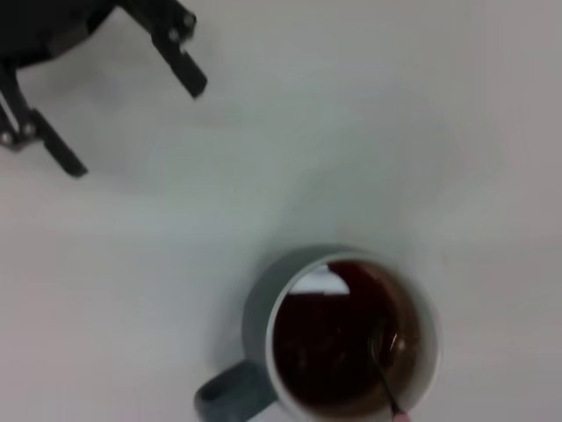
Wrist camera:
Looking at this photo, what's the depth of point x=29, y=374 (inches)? ~11.4 in.
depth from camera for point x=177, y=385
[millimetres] ~300 mm.
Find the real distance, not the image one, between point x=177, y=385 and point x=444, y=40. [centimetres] ~26.9 cm.
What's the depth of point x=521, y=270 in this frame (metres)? ~0.336 m.
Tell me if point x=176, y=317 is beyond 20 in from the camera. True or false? False.
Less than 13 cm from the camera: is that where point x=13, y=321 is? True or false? False.
